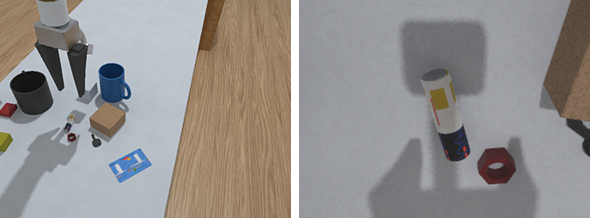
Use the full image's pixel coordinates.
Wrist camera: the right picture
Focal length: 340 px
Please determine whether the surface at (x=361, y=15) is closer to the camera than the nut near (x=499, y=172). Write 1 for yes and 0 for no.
1
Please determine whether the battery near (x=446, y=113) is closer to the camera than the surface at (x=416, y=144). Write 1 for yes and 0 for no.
1
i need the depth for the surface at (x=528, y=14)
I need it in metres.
Approx. 0.159 m
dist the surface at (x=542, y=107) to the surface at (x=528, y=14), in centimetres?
Approx. 5.2 cm
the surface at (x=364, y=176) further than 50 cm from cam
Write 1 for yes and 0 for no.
0
